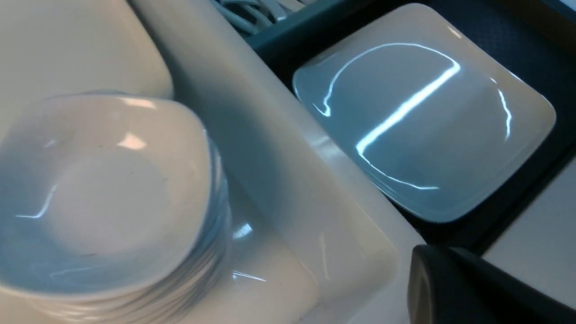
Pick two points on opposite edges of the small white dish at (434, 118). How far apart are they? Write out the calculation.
Physical span: about 24.0 cm
Opposite edges: (352, 34), (502, 183)
Span in pixels = sqrt((502 - 352)^2 + (183 - 34)^2) = 211 px
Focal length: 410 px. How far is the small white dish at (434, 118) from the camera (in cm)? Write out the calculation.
Distance = focal length * physical span / span in pixels = 410 * 24.0 / 211 = 46.6 cm
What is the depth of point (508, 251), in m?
0.40
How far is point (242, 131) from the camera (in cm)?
33.5
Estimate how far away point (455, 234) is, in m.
0.40
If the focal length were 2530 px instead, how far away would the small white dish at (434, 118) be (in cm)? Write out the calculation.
Distance = focal length * physical span / span in pixels = 2530 * 24.0 / 211 = 287.8 cm
